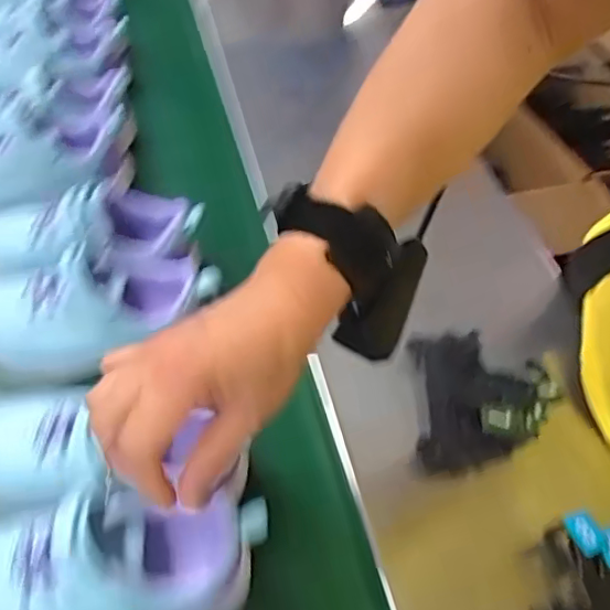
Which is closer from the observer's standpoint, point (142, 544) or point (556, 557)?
point (142, 544)

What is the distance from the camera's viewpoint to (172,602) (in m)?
0.348

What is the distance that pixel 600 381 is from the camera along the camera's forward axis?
0.449 metres

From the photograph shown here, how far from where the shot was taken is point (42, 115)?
0.578 meters

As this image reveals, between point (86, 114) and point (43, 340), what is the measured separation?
0.869 ft

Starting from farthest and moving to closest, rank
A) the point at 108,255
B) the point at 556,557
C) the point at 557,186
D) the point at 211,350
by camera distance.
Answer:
1. the point at 557,186
2. the point at 108,255
3. the point at 556,557
4. the point at 211,350

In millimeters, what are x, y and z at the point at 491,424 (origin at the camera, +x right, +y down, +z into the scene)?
(130, 84, 448)

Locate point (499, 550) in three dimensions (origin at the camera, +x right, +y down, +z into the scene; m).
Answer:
(0.184, 0.234, 0.607)

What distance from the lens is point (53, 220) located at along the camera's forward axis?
0.498 meters

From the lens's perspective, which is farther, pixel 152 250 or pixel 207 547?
pixel 152 250

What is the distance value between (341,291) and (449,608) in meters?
0.426

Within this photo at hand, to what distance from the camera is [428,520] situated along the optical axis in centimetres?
64.5

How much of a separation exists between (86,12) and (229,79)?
0.245 m

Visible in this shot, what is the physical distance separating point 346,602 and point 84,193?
1.229 feet

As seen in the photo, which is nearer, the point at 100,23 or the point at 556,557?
the point at 556,557

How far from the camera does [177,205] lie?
537mm

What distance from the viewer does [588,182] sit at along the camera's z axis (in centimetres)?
149.7

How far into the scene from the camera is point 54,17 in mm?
713

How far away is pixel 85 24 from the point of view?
0.733m

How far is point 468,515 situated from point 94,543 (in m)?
0.419

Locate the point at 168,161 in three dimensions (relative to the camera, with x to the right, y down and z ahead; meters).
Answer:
(-0.156, -0.163, 0.703)

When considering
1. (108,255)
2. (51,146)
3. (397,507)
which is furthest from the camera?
(397,507)

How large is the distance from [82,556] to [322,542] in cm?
21.9
